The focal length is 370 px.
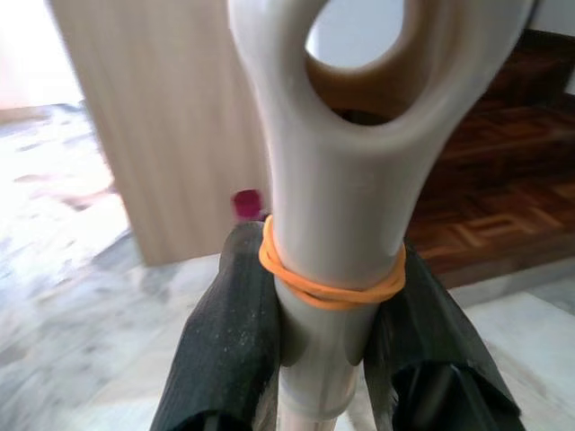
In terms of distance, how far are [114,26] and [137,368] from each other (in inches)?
31.99

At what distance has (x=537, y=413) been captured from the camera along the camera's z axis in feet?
2.58

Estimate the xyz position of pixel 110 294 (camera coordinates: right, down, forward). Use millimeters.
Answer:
(-551, 249, 1124)

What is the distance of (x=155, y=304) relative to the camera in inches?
42.32

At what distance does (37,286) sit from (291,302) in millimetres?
1391

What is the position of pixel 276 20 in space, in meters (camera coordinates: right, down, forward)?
(-0.002, -0.026, 0.050)

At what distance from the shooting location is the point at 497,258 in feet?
3.00

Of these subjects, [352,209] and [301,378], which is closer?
[352,209]

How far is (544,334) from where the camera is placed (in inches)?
36.27

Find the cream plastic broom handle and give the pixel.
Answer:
(337, 207)

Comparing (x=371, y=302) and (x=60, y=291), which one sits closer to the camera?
(x=371, y=302)

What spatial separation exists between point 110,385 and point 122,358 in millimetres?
69

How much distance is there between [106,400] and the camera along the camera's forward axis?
850mm

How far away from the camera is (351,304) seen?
0.06m

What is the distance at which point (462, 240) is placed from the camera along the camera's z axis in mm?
951

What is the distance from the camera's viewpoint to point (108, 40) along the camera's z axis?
2.778 ft

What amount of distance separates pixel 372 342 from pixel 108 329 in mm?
1112

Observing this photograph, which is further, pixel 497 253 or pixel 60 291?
pixel 60 291
